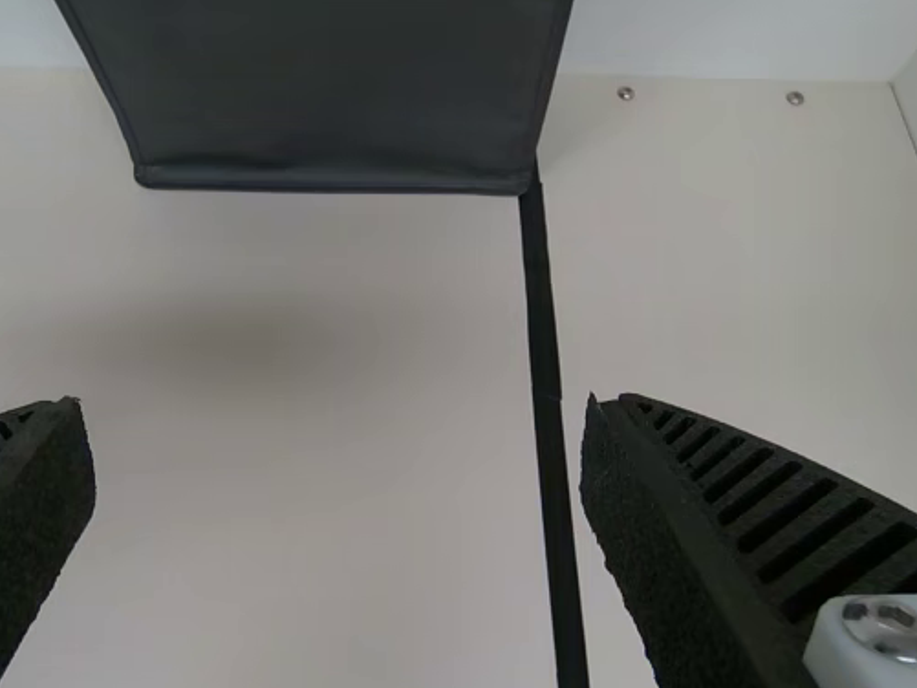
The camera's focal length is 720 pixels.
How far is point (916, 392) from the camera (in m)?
0.474
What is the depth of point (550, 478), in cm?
44.7
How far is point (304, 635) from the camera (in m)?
0.406
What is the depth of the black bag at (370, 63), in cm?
44.3
